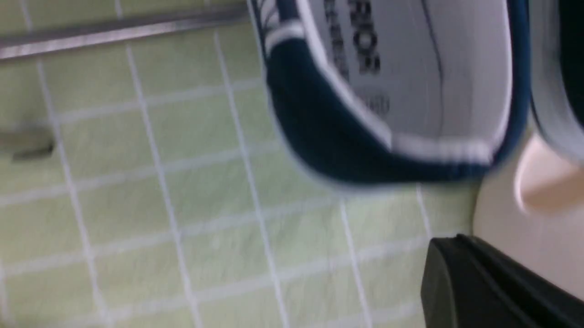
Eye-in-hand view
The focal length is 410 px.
Input: What's the range from the camera to the spot at pixel [119, 80] (cm)?
Output: Approx. 23.0 cm.
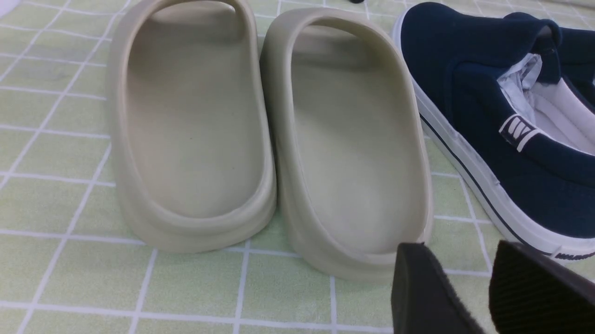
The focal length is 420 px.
Input: What's the range from the camera to the spot at pixel [212, 289] (cm)?
Output: Approx. 21.0 cm.
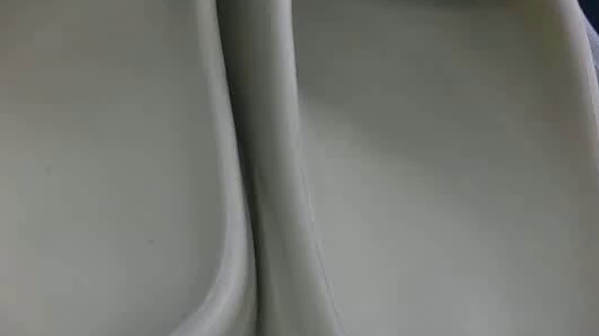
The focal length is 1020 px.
Input: What's the range from the camera to the spot at pixel [422, 23] (cm)?
Output: Approx. 32.5 cm.
